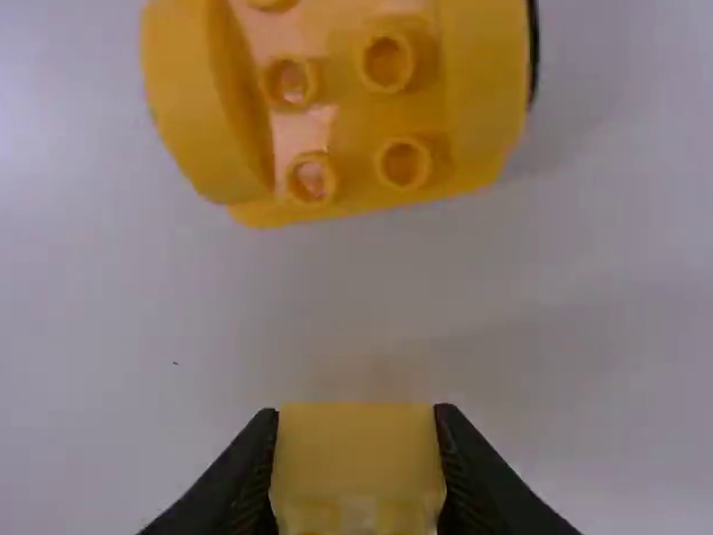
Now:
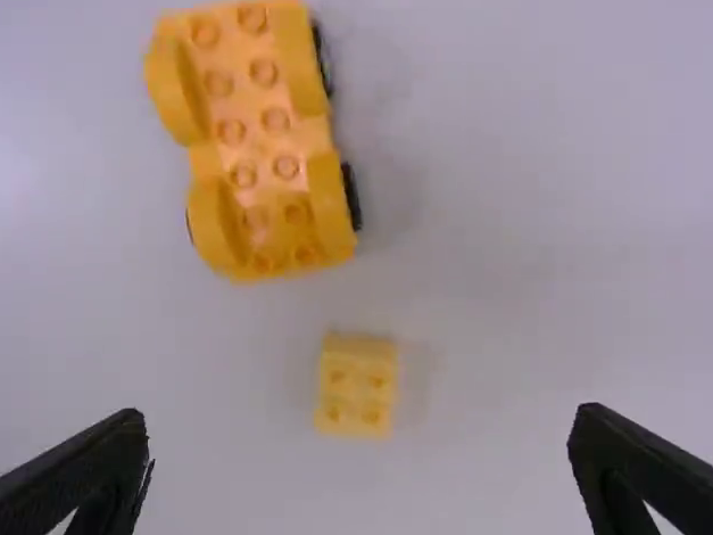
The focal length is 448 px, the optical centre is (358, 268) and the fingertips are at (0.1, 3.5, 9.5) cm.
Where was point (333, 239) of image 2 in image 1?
[479, 122]
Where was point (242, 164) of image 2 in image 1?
out of view
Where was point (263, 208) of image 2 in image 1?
[319, 58]
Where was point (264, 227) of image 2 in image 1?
[319, 101]
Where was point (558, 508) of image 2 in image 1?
out of view
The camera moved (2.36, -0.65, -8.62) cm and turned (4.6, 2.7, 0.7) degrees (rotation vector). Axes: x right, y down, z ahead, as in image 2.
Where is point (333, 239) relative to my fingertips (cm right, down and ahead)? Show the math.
Same point in image 1: (479, 122)
Lens distortion: small
Corrected for the turn = (479, 122) rotated by (-4.6, -2.7, -0.7) degrees = (453, 161)
Parallax in x = 453 - 333 = 120 px
Pixels from centre = 453 - 358 = 95 px
Depth = (focal length * move right - pixels from centre * move ahead) / parallax = (448 * 2.36 - 95 * (-8.62)) / 120 = (1057.28 - (-818.9)) / 120 = 1876.18 / 120 = 15.6 cm
Right of the camera = (x - centre x) * depth / focal length = (333 - 358) * 15.6 / 448 = -0.9 cm
Down from the camera = (y - centre y) * depth / focal length = (239 - 268) * 15.6 / 448 = -1.0 cm
From the fingertips = (right, down, depth) - fingertips = (-0.9, -1.0, 15.6) - (0.1, 3.5, 9.5) = (-1.0, -4.5, 6.1) cm
Would the fingertips close on that exact spot? no
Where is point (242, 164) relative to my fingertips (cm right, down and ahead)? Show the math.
Same point in image 1: out of view, so can't triangulate
Depth by eye ~ 15.1 cm
Right of the camera = (x - centre x) * depth / focal length = (242 - 358) * 15.1 / 448 = -3.9 cm
Down from the camera = (y - centre y) * depth / focal length = (164 - 268) * 15.1 / 448 = -3.5 cm
From the fingertips = (right, down, depth) - fingertips = (-3.9, -3.5, 15.1) - (0.1, 3.5, 9.5) = (-4.0, -7.0, 5.6) cm
Would the fingertips close on that exact spot? no
